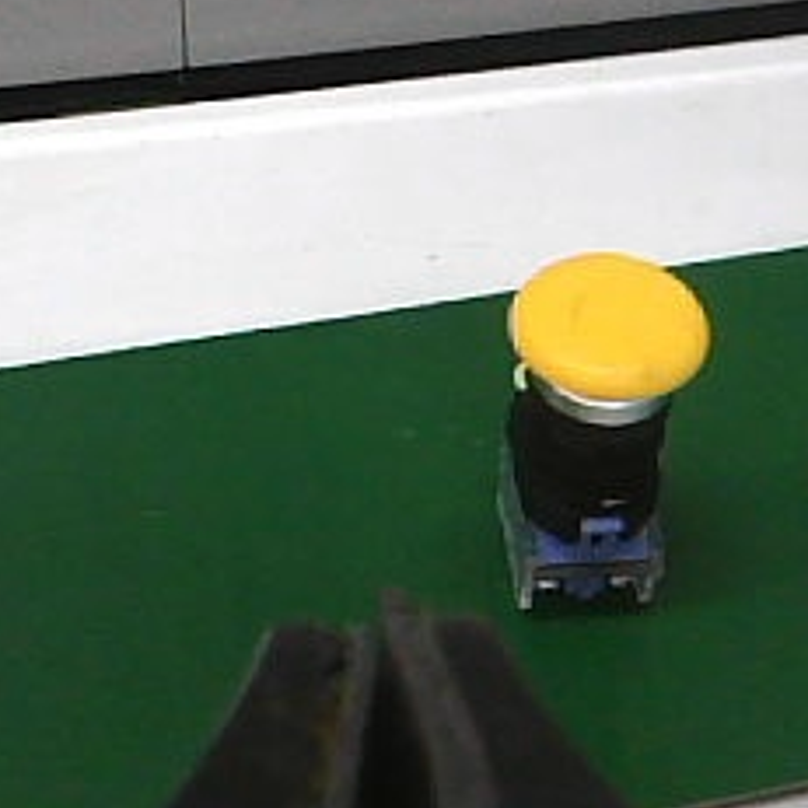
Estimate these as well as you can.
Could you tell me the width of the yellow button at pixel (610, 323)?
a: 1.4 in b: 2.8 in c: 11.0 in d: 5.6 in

a

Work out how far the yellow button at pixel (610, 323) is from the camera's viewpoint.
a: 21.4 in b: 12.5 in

b

